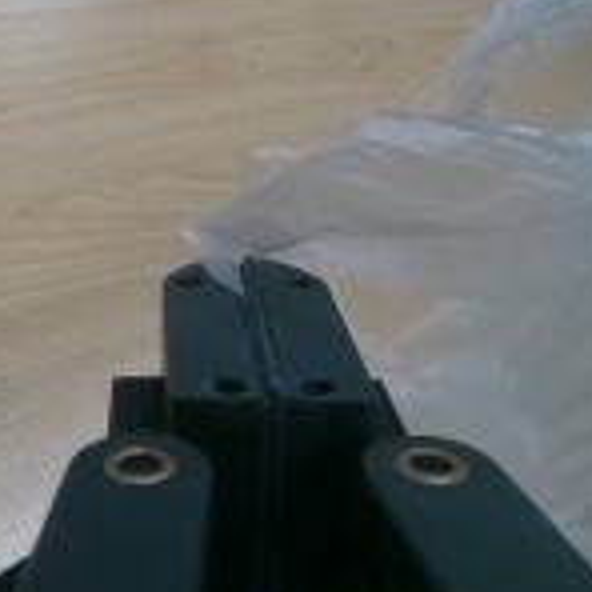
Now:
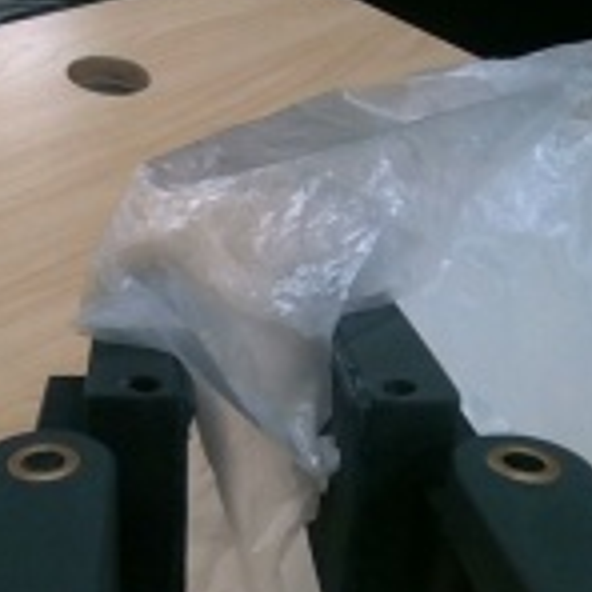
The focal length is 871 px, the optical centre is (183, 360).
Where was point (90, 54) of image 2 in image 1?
out of view
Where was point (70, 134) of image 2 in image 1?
out of view
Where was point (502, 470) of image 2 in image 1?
on the gripper
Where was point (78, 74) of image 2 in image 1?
out of view
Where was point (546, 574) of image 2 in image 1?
on the gripper
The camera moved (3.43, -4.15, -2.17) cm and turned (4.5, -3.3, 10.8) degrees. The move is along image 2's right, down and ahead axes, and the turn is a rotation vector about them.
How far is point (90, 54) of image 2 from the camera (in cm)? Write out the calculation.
Same point in image 1: out of view, so can't triangulate
Estimated depth ≈ 52.4 cm
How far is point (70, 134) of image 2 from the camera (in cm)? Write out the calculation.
Same point in image 1: out of view, so can't triangulate
Estimated depth ≈ 45.4 cm
